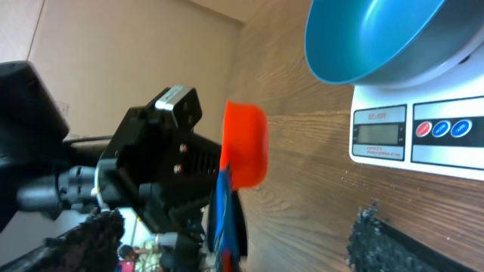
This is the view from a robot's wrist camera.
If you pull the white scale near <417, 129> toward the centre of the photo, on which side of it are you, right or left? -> Left.
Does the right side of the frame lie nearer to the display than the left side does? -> Yes.
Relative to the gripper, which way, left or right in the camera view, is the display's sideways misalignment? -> Right.
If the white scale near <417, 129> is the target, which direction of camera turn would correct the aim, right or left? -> Right.
